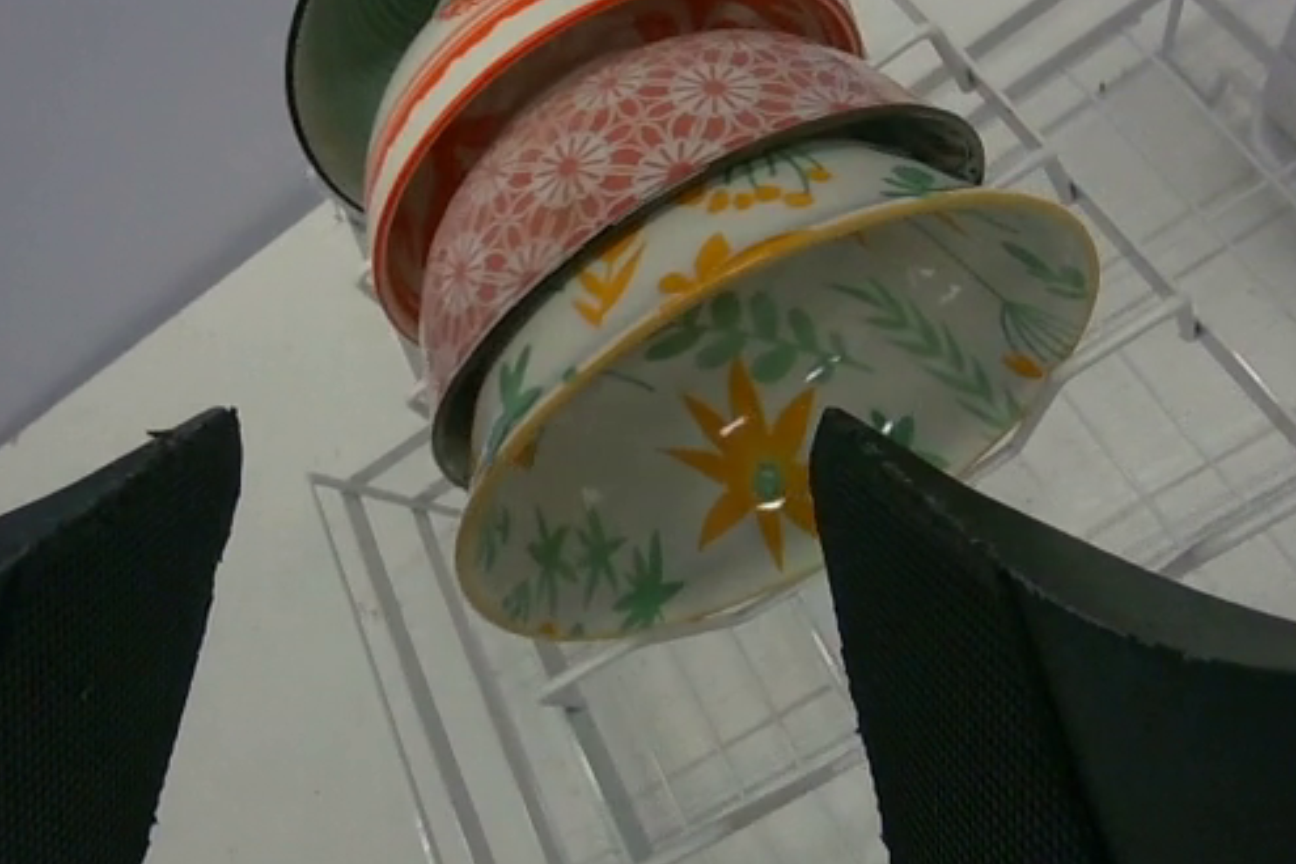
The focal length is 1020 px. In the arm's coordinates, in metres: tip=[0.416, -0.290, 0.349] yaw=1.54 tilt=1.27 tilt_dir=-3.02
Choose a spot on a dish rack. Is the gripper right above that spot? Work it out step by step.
Dish rack: at (674, 781)
Going straight down, the gripper lands at: (517, 475)
Offset right in the picture ~ -0.092 m (as if seen from straight overhead; perspective puts the point's pixel right of the landing spot)
Offset up in the picture ~ -0.055 m
Picture right, in the arm's axes = (cos(yaw), sin(yaw)) = (cos(1.54), sin(1.54)) = (0.031, 1.000)
Picture up, in the arm's axes = (-sin(yaw), cos(yaw)) = (-1.000, 0.031)
Move = offset right * picture right + offset up * picture up = -0.092 * (0.031, 1.000) + (-0.055) * (-1.000, 0.031) = (0.052, -0.094) m
Goal = tip + move = (0.416, -0.290) + (0.052, -0.094) = (0.468, -0.384) m
Length of the move = sqrt(0.052**2 + (-0.094)**2) = 0.107 m
Lined up (within 0.02 m)? 0.107 >= 0.02, so no
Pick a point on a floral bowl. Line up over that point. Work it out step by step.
Floral bowl: at (640, 501)
Going straight down, the gripper lands at: (517, 475)
Offset right in the picture ~ -0.010 m (as if seen from straight overhead; perspective puts the point's pixel right of the landing spot)
Offset up in the picture ~ 0.012 m (as if seen from straight overhead; perspective puts the point's pixel below the landing spot)
Picture right, in the arm's axes = (cos(yaw), sin(yaw)) = (cos(1.54), sin(1.54)) = (0.031, 1.000)
Picture up, in the arm's axes = (-sin(yaw), cos(yaw)) = (-1.000, 0.031)
Move = offset right * picture right + offset up * picture up = -0.010 * (0.031, 1.000) + 0.012 * (-1.000, 0.031) = (-0.012, -0.010) m
Goal = tip + move = (0.416, -0.290) + (-0.012, -0.010) = (0.404, -0.300) m
Length of the move = sqrt((-0.012)**2 + (-0.010)**2) = 0.016 m
Lined up before the move (within 0.02 m)? 0.016 < 0.02, so yes
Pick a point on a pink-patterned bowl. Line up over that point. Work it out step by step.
Pink-patterned bowl: at (616, 140)
Going straight down, the gripper lands at: (517, 475)
Offset right in the picture ~ 0.019 m
Offset up in the picture ~ 0.049 m
Picture right, in the arm's axes = (cos(yaw), sin(yaw)) = (cos(1.54), sin(1.54)) = (0.031, 1.000)
Picture up, in the arm's axes = (-sin(yaw), cos(yaw)) = (-1.000, 0.031)
Move = offset right * picture right + offset up * picture up = 0.019 * (0.031, 1.000) + 0.049 * (-1.000, 0.031) = (-0.048, 0.021) m
Goal = tip + move = (0.416, -0.290) + (-0.048, 0.021) = (0.368, -0.269) m
Length of the move = sqrt((-0.048)**2 + 0.021**2) = 0.052 m
Lined up before the move (within 0.02 m)? 0.052 >= 0.02, so no
